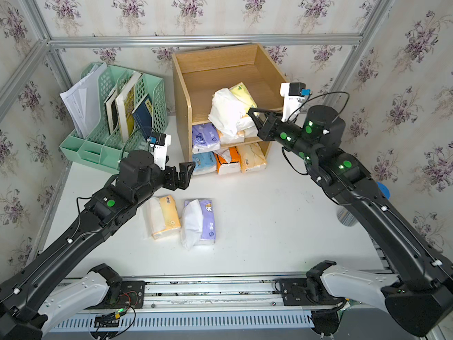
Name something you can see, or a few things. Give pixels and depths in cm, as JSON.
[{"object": "white cover book", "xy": [111, 103], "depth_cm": 97.4}, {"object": "dark blue book", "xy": [143, 113], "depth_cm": 103.0}, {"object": "yellow cover book", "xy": [125, 100], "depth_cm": 91.8}, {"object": "white paper stack", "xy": [83, 101], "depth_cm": 93.1}]
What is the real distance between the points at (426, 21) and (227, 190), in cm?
80.9
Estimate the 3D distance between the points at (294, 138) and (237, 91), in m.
0.214
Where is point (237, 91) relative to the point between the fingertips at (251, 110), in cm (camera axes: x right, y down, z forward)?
-3.1, -5.6, 3.2
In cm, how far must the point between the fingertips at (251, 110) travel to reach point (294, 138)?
14.5
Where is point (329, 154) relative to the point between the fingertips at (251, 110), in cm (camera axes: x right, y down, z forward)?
12.2, 10.6, -15.8
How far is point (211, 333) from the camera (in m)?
0.702
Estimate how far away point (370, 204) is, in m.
0.445
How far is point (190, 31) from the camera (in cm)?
97.1
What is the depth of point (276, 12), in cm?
92.0
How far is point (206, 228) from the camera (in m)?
0.817
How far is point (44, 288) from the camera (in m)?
0.409
